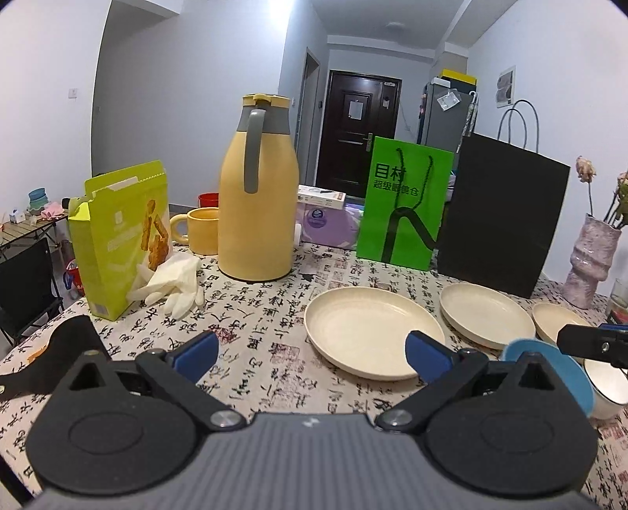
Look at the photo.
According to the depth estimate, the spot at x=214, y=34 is two hundred thirty-five centimetres from the camera.
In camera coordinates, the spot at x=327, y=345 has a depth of thirty-nine centimetres.
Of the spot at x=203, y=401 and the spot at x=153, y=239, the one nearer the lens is the spot at x=203, y=401.
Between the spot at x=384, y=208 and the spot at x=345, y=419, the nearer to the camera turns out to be the spot at x=345, y=419.
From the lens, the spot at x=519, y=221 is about fifty-four centimetres away.
